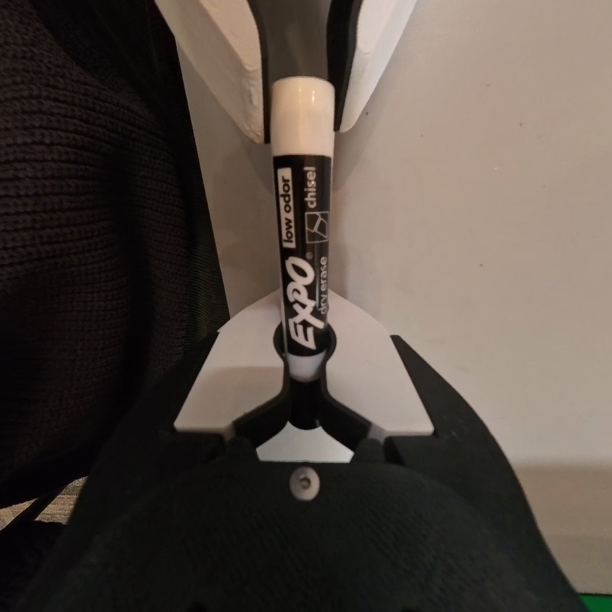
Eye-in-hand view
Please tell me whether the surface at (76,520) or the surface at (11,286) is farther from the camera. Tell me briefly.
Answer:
The surface at (11,286) is deeper.
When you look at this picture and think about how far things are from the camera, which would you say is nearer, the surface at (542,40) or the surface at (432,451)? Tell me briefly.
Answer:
The surface at (432,451) is nearer.
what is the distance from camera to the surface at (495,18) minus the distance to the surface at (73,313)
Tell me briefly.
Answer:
Just about -2.6cm.
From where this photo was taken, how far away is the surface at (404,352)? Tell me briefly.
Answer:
8.9cm or so.
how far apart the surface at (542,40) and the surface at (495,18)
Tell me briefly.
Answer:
I get 2.2cm.
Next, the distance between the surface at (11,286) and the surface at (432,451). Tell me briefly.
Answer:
Around 16.7cm, point to point.
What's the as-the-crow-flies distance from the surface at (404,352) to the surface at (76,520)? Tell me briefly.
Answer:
It comes to 9.1cm.
